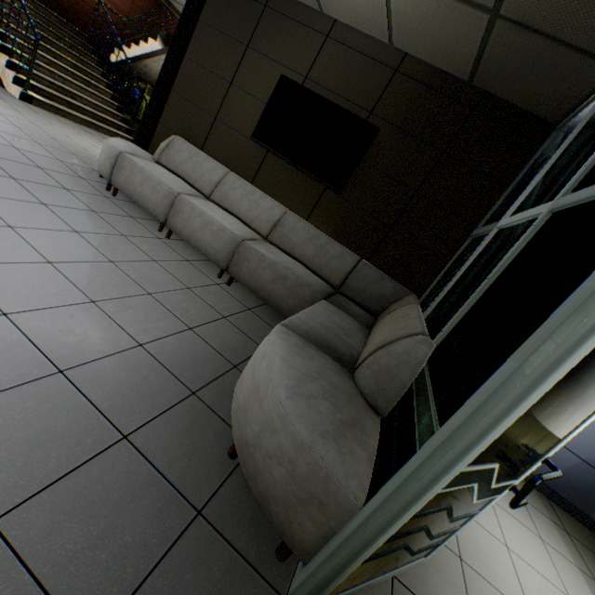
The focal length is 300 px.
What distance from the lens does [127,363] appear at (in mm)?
1829

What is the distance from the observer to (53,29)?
718cm

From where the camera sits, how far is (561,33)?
215 cm

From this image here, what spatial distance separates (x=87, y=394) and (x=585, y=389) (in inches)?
84.5

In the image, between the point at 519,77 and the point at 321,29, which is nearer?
the point at 519,77

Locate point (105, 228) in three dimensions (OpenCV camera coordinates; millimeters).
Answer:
(-2046, -738, 3170)

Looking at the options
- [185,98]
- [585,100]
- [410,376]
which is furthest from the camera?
[185,98]

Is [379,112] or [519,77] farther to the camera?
[379,112]

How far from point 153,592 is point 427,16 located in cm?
435

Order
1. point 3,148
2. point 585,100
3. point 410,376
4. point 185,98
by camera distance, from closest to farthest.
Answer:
1. point 410,376
2. point 585,100
3. point 3,148
4. point 185,98

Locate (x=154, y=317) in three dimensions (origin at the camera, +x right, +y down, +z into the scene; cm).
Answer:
(-113, 16, 235)

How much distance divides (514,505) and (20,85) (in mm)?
9292

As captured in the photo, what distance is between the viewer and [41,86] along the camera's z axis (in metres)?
6.07

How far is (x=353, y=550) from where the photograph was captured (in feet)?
3.41

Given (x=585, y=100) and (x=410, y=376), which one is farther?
(x=585, y=100)

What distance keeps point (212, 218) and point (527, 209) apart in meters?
3.04

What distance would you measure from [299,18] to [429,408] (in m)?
4.77

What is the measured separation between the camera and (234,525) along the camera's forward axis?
1376mm

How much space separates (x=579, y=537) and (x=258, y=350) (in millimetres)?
4075

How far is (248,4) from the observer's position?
3.98 m

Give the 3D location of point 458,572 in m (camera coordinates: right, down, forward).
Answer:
(1.01, 1.71, 1.86)

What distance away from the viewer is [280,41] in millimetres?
3898

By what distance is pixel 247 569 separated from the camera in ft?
4.13
